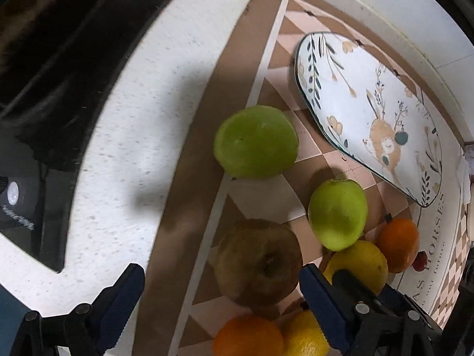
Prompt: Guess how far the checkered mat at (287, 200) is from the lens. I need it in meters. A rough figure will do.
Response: 0.18 meters, roughly.

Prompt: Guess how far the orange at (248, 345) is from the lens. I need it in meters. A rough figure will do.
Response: 0.14 meters, roughly.

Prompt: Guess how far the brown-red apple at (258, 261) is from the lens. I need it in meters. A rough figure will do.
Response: 0.12 meters, roughly.

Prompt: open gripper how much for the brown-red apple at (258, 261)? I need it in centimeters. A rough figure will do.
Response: Approximately 6 centimeters.

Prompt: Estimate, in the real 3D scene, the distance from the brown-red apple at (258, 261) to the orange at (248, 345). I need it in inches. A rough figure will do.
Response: About 3 inches apart.

